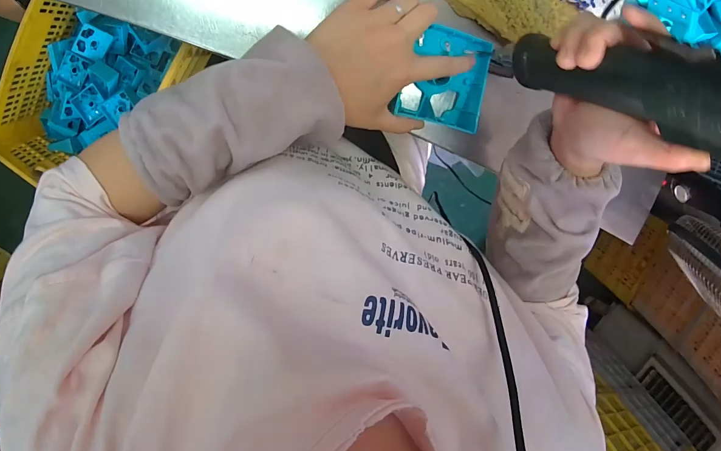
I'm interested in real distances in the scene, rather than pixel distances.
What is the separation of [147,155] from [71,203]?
0.224 ft

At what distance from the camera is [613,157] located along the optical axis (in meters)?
0.190

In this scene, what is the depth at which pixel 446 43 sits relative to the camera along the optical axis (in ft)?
0.989

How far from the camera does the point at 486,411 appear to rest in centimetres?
18.7

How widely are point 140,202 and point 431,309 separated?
215 millimetres

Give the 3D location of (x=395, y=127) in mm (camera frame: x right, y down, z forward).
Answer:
(31, -85, 318)

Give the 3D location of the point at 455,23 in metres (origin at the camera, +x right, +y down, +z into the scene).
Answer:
(0.094, -0.185, 0.308)

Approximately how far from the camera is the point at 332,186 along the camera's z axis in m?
0.271

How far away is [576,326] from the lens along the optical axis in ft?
1.047

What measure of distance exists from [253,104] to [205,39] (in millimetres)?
102

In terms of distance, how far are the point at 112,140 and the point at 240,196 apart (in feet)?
0.400

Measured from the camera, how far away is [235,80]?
0.772 feet

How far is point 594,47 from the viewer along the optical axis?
0.556 feet

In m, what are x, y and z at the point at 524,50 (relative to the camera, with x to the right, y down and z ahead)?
(0.121, -0.119, 0.227)

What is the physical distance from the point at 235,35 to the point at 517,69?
0.776ft

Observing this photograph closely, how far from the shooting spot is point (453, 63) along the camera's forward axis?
0.282 m

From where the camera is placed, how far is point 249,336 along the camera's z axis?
155mm

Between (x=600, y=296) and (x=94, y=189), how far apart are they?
2.027 metres
